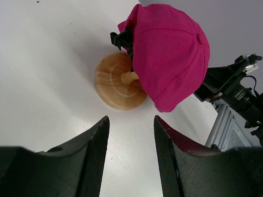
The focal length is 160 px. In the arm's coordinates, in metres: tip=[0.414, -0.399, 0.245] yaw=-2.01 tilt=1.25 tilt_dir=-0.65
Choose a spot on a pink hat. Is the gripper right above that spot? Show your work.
Pink hat: at (170, 54)
Going straight down, the gripper lands at: (75, 136)
Offset right in the image ≈ 0.071 m
Offset up in the image ≈ 0.101 m
Image right, in the arm's axes = (cos(yaw), sin(yaw)) = (cos(-2.01), sin(-2.01)) = (-0.425, -0.905)
Image up, in the arm's axes = (-sin(yaw), cos(yaw)) = (0.905, -0.425)
Move = offset right × image right + offset up × image up = 0.071 × (-0.425, -0.905) + 0.101 × (0.905, -0.425) = (0.061, -0.107) m
Target = tip + move = (0.414, -0.399) + (0.061, -0.107) = (0.475, -0.506) m
Length of the move = √(0.061² + (-0.107)²) = 0.123 m
Lined up (within 0.02 m)? 0.123 ≥ 0.02, so no
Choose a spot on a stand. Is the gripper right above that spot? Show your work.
Stand: at (119, 87)
Going straight down, the gripper lands at: (75, 136)
Offset right in the image ≈ 0.083 m
Offset up in the image ≈ 0.115 m
Image right, in the arm's axes = (cos(yaw), sin(yaw)) = (cos(-2.01), sin(-2.01)) = (-0.425, -0.905)
Image up, in the arm's axes = (-sin(yaw), cos(yaw)) = (0.905, -0.425)
Move = offset right × image right + offset up × image up = 0.083 × (-0.425, -0.905) + 0.115 × (0.905, -0.425) = (0.069, -0.124) m
Target = tip + move = (0.414, -0.399) + (0.069, -0.124) = (0.483, -0.523) m
Length of the move = √(0.069² + (-0.124)²) = 0.142 m
Lined up (within 0.02 m)? 0.142 ≥ 0.02, so no
